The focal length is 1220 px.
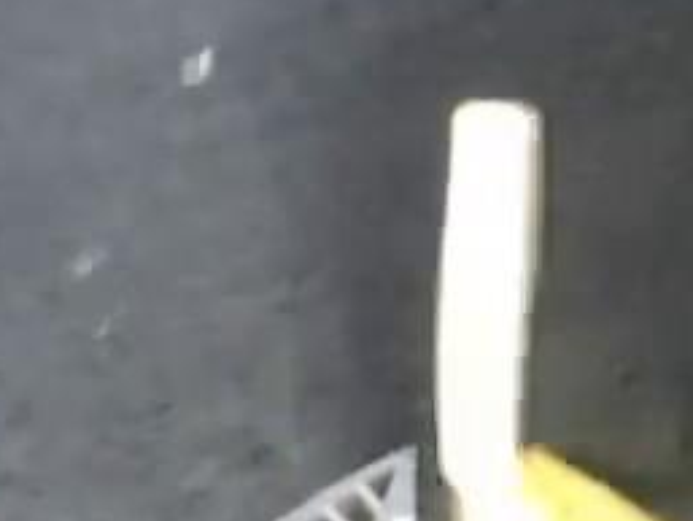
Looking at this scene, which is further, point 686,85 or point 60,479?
point 60,479

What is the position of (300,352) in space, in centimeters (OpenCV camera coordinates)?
(-0.4, 0.8, 10.9)

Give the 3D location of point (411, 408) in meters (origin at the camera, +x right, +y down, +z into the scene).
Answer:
(0.006, 0.013, 0.111)

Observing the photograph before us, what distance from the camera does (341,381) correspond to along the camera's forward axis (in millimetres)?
110

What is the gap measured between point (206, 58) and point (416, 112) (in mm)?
17

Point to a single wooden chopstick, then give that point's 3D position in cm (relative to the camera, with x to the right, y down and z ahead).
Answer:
(484,273), at (1.2, 0.1, 10.3)

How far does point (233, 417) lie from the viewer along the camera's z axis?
113 millimetres

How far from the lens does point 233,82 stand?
0.098 m

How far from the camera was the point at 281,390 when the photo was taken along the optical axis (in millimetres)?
111

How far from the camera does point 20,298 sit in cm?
11.0

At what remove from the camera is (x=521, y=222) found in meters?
0.100

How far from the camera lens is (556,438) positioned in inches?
4.33

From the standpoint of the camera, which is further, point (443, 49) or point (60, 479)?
point (60, 479)

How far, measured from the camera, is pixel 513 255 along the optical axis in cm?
10.1

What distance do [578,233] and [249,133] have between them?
0.028 metres

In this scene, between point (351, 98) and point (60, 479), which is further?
point (60, 479)
